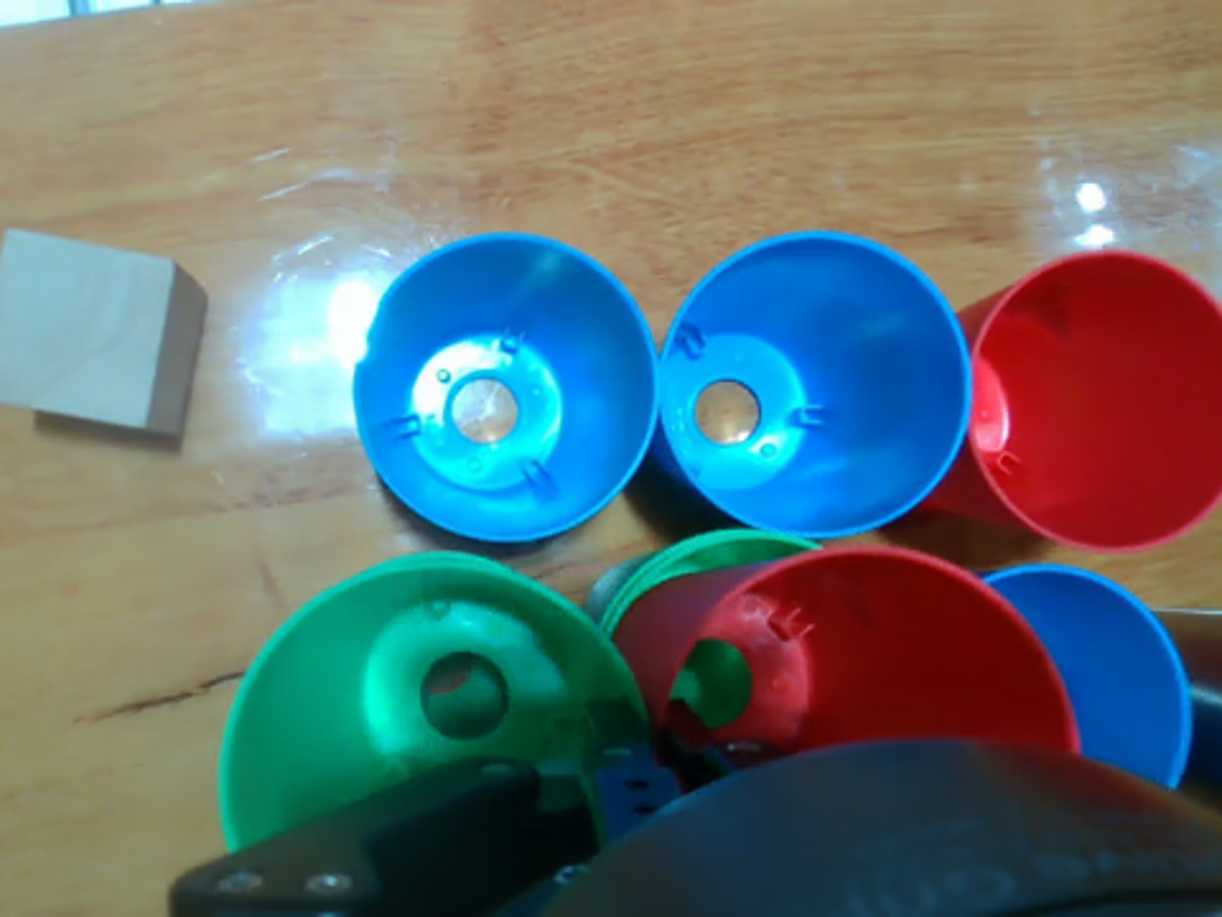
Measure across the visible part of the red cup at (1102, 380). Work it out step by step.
Real size ≈ 7.8 cm
Edge pixels: (1073, 544), (1125, 253)
Apparent size = √((1125 − 1073)² + (544 − 253)²) = 296 px
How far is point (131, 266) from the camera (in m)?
0.321
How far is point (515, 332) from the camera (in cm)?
37.0
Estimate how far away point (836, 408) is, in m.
0.359
